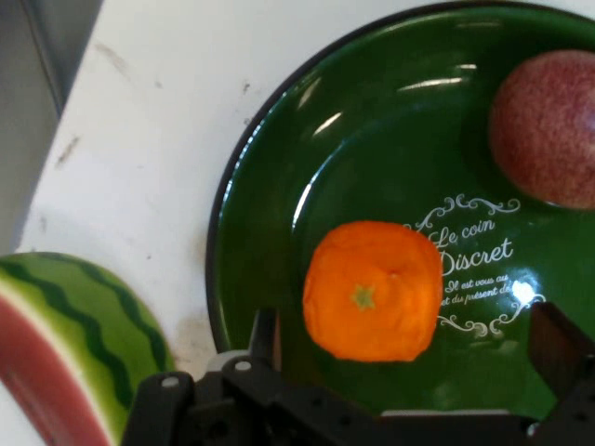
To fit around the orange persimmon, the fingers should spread 5.4 cm.
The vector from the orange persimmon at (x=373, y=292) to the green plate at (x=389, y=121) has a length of 9.2 cm.
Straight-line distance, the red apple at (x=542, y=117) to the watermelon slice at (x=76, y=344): 20.1 cm.
